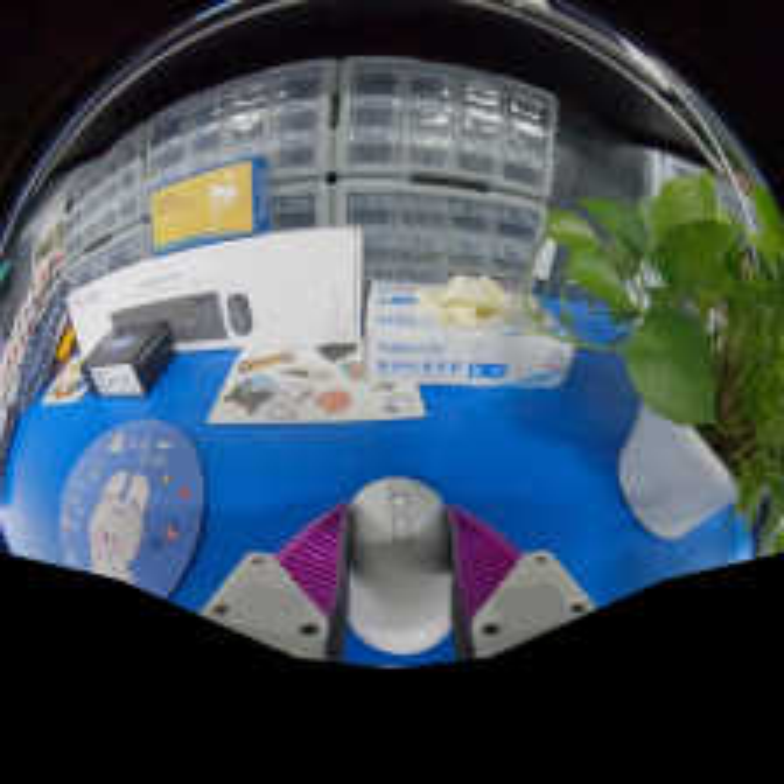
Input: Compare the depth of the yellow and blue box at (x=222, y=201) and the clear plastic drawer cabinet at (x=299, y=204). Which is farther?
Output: The farther one is the clear plastic drawer cabinet.
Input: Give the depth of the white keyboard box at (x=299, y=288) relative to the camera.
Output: Close to 12.2 in.
